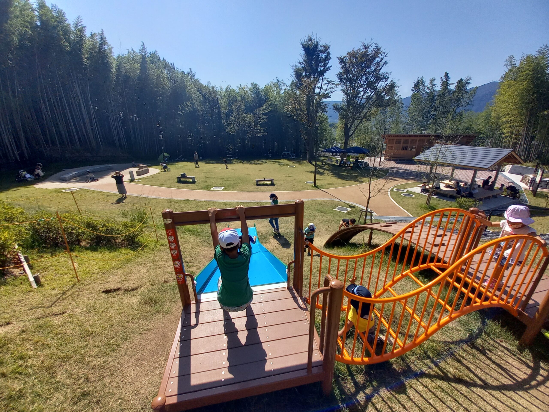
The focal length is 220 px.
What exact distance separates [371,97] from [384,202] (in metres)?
23.1

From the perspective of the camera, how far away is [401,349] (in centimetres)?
288

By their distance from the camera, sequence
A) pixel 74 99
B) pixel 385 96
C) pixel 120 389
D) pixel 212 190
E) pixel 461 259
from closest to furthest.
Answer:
pixel 461 259, pixel 120 389, pixel 212 190, pixel 74 99, pixel 385 96

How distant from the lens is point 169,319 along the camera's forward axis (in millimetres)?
4125

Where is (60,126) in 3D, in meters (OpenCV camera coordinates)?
(-22.81, -8.45, 23.03)

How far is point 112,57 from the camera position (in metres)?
25.7

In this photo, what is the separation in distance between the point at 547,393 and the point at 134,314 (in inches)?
248

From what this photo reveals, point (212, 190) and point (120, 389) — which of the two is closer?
point (120, 389)

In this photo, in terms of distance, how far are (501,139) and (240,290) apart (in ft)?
184

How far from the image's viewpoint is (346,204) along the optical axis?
1420cm

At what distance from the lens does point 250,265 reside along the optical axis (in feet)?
18.5

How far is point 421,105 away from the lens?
53.3 m

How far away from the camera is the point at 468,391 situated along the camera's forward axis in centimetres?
279

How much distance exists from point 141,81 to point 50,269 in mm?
32620

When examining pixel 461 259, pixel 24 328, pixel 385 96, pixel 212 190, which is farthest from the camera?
pixel 385 96

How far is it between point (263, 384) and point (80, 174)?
78.8ft

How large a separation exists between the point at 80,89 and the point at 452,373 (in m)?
35.3

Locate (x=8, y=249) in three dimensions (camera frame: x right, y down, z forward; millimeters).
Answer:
(-5804, 939, 4727)

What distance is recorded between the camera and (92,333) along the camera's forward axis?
3.62m

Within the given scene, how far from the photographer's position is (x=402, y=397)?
2732 mm

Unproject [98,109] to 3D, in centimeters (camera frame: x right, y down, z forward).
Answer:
(-2226, -1225, 2739)

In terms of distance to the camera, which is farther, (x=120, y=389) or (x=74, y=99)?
(x=74, y=99)

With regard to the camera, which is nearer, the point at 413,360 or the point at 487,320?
the point at 413,360
